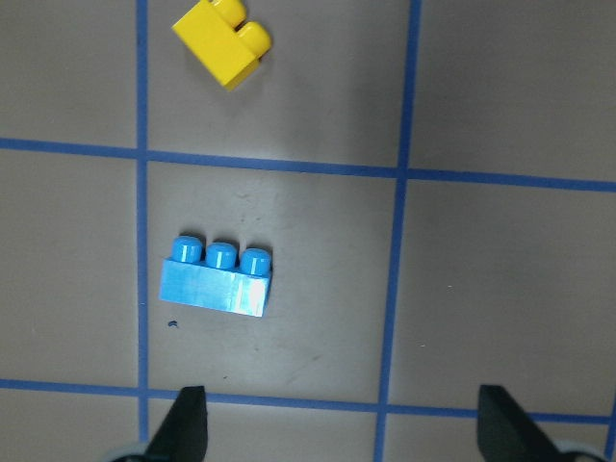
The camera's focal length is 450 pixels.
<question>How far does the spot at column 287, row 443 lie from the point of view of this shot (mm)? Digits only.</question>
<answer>459</answer>
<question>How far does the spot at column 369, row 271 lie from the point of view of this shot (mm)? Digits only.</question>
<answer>430</answer>
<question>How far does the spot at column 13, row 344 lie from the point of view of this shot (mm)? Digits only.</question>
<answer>441</answer>
